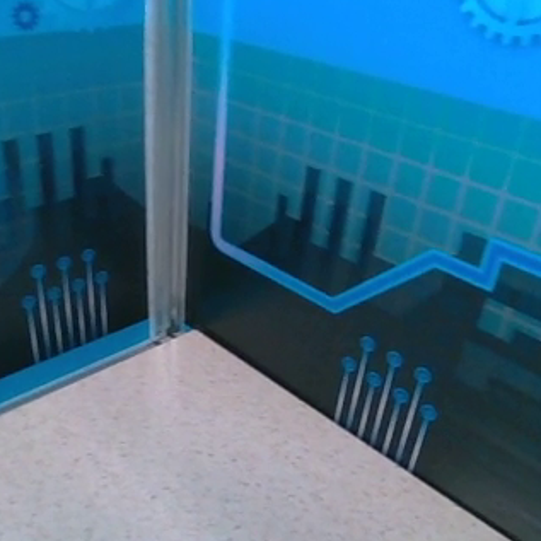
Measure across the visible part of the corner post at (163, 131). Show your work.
Real size ~ 5.7 cm
Edges: (145, 131), (190, 131)
Size in the image = 190 - 145 = 45 px
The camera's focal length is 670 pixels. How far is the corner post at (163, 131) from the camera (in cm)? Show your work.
Distance = focal length * real size / size in the image = 670 * 5.7 / 45 = 84.9 cm
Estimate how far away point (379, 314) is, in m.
0.730
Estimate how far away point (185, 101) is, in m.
0.844
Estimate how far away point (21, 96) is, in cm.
73.2
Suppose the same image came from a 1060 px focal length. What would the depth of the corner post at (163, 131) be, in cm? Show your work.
Distance = focal length * real size / size in the image = 1060 * 5.7 / 45 = 134.3 cm
